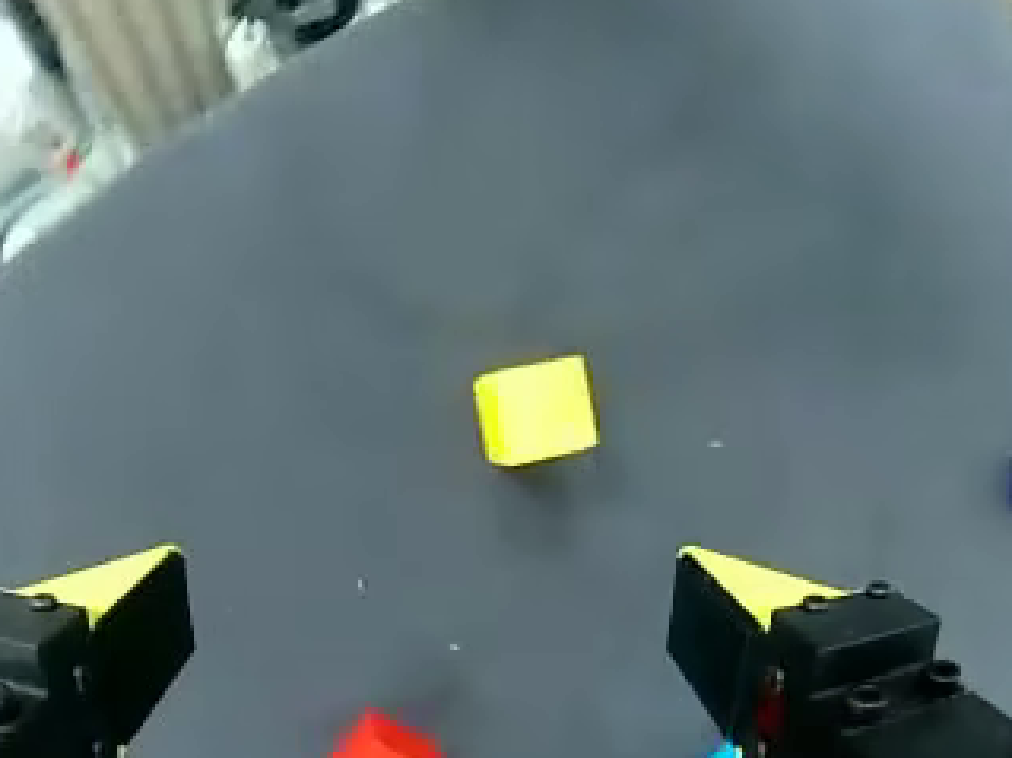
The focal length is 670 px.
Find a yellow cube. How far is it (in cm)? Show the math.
Location: (537, 417)
Endpoints: (526, 367), (545, 457)
Size in the image = sqrt((545 - 526)^2 + (457 - 367)^2) = 92 px
Physical size: about 2.9 cm
Depth = focal length * physical size / size in the image = 670 * 2.9 / 92 = 21.1 cm
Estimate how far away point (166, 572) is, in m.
0.095
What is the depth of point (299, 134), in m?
0.240
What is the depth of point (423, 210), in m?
0.243
